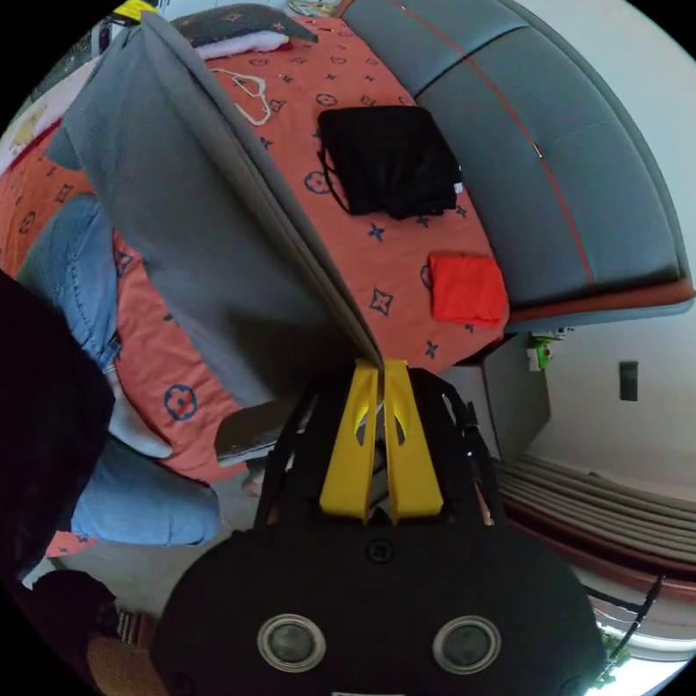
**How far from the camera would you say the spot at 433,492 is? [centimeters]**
Approx. 5.7cm

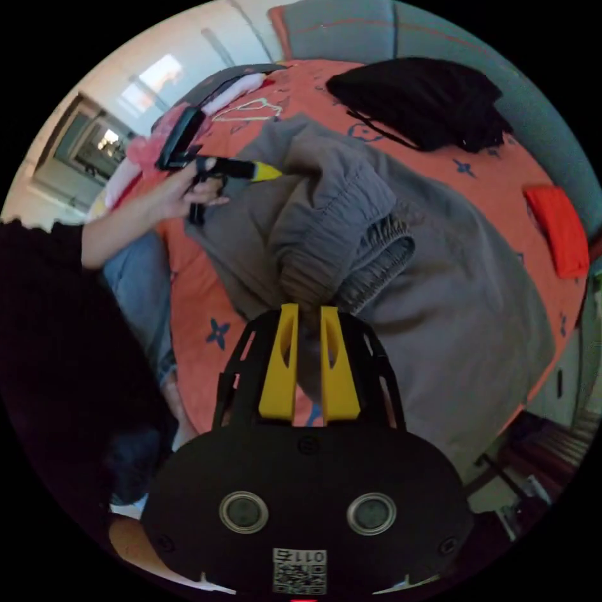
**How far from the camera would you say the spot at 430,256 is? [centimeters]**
Approx. 19.1cm

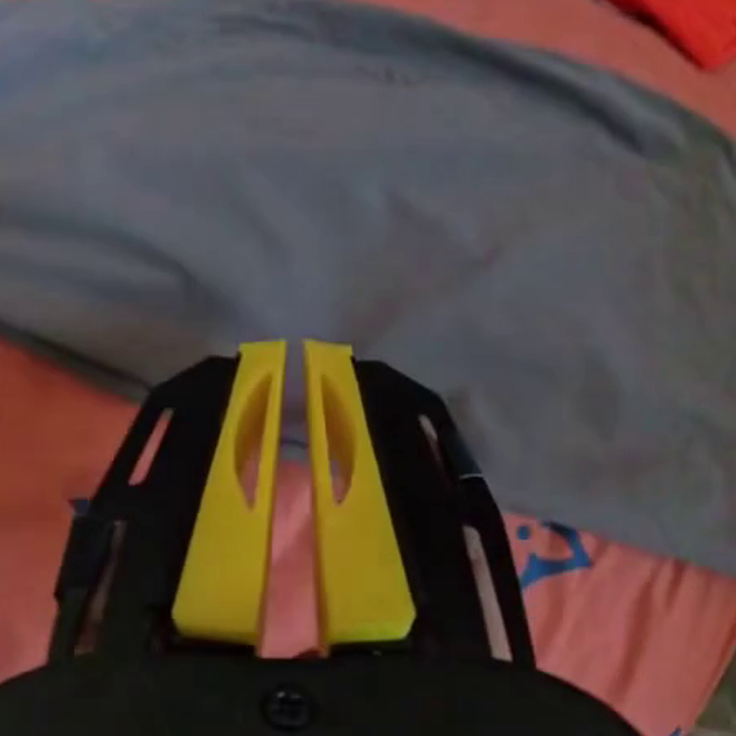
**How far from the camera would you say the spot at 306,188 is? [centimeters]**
Approx. 27.1cm

